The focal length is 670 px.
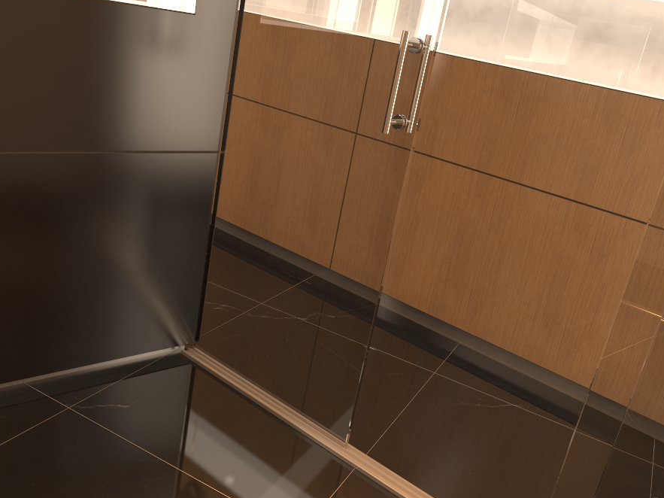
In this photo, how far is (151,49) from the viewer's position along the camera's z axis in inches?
92.5

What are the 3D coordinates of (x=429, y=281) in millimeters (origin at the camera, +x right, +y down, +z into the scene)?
(526, 176, 3603)

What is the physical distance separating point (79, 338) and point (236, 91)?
1143 millimetres

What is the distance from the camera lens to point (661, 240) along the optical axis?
1.74 meters

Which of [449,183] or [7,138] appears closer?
[7,138]

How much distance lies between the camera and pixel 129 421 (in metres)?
2.48

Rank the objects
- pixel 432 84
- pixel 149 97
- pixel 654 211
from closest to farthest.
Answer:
pixel 654 211 → pixel 149 97 → pixel 432 84

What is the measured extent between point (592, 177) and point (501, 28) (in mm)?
827

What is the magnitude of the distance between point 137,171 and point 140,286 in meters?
0.49

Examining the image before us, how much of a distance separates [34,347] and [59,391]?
203 millimetres

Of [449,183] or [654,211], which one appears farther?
[449,183]

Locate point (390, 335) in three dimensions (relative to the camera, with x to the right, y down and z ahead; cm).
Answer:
(31, 46, 355)

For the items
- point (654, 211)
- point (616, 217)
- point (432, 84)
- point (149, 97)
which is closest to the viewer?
point (654, 211)

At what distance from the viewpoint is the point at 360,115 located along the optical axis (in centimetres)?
225

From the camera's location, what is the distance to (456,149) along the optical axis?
11.1ft

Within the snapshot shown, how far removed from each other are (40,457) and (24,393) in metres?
0.38

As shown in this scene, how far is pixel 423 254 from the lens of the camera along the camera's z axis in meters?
3.60

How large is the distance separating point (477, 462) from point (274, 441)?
80 centimetres

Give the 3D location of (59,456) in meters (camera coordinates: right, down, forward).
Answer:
(-0.91, 0.69, 2.24)

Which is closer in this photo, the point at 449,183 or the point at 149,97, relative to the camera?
the point at 149,97

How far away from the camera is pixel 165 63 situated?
2405 millimetres

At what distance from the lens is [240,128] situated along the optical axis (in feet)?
8.53

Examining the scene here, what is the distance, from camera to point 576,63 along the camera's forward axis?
2.96 meters
